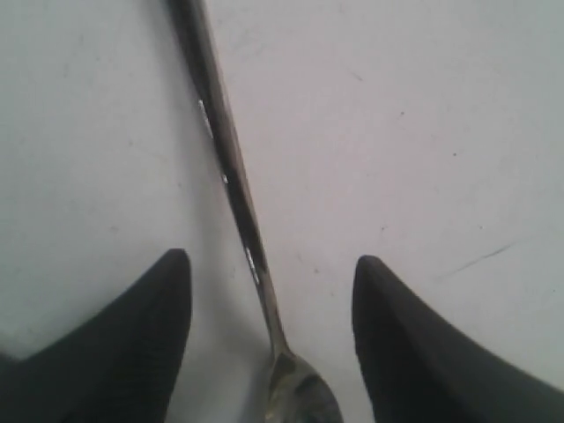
* **the spoon at (234, 189) depth estimate:** 13.7 centimetres
* **the point at (290, 153) depth from viewpoint:** 13.9 centimetres
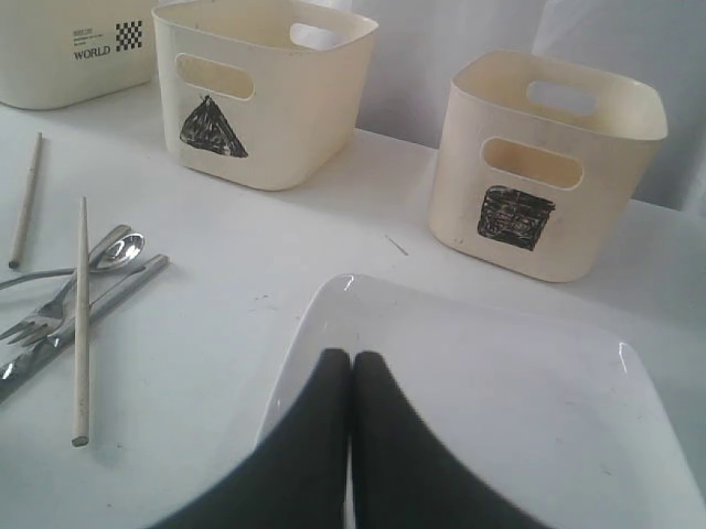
* **the large white plate at (498, 407) depth estimate:** 35.5 centimetres
* **the point at (125, 100) depth from viewpoint:** 71.1 centimetres
